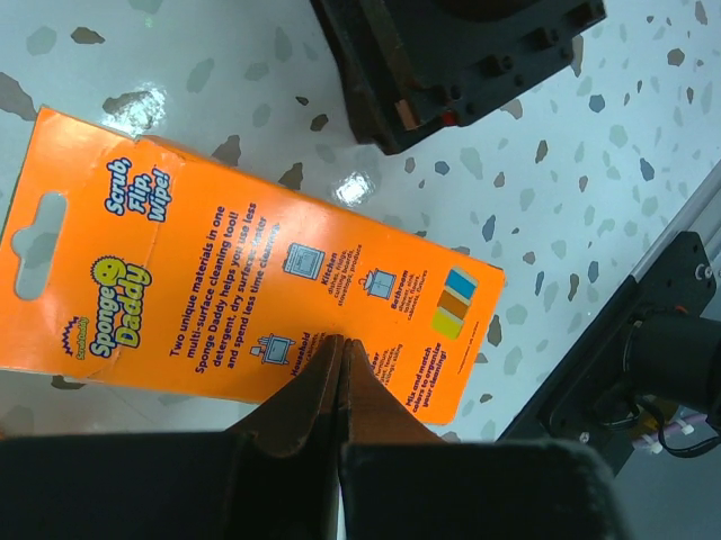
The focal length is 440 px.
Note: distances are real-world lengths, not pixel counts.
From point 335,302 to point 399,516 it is 11.6 centimeters.
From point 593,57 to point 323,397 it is 29.7 centimeters.
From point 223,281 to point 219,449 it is 10.2 centimeters.
